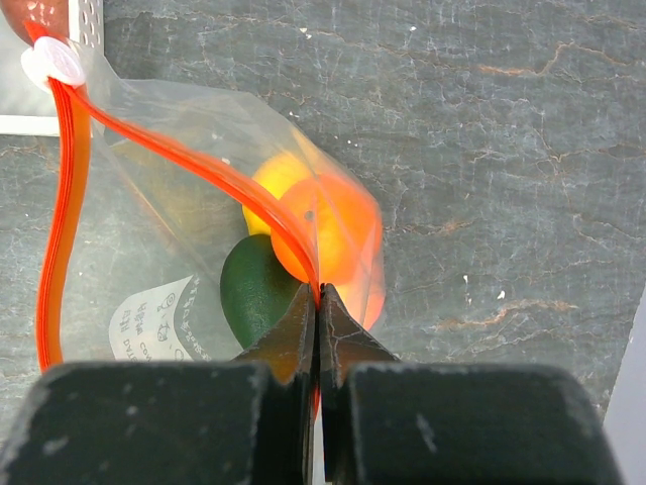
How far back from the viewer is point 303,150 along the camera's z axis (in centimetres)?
36.6

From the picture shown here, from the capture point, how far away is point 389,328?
39.4 centimetres

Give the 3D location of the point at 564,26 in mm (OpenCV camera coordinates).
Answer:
(264, -236, 425)

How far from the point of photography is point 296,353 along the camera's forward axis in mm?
84

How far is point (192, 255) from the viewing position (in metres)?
0.350

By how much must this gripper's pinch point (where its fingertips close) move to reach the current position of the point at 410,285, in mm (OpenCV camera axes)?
(90, 25, 247)

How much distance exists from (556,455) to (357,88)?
385mm

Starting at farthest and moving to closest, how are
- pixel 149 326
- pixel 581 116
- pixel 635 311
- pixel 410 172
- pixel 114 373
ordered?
pixel 635 311, pixel 581 116, pixel 410 172, pixel 149 326, pixel 114 373

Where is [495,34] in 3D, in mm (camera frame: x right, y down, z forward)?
(180, -218, 407)

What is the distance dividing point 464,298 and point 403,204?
120 mm

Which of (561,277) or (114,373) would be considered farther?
(561,277)

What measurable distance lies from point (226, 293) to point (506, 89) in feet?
1.158

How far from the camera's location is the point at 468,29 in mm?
400

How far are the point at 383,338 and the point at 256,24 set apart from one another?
1.045ft

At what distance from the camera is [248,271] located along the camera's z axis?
0.281m

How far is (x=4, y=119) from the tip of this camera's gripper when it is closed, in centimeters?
23.6

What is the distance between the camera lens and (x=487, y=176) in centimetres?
41.1

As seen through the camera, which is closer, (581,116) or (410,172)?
(410,172)

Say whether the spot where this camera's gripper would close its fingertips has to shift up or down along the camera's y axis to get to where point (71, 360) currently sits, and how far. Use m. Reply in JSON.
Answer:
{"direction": "down", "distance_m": 0.082}

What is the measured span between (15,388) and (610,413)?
61.3 centimetres

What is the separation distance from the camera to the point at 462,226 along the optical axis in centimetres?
40.7

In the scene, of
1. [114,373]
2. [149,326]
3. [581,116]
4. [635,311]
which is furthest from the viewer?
[635,311]

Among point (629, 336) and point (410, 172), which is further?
point (629, 336)

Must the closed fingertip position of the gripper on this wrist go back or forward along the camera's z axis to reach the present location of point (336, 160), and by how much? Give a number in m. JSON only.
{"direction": "forward", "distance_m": 0.226}

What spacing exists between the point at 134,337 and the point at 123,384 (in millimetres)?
348

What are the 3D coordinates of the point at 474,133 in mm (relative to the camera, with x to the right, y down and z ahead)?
(157, -114, 406)

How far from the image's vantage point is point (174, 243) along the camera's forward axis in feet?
1.135
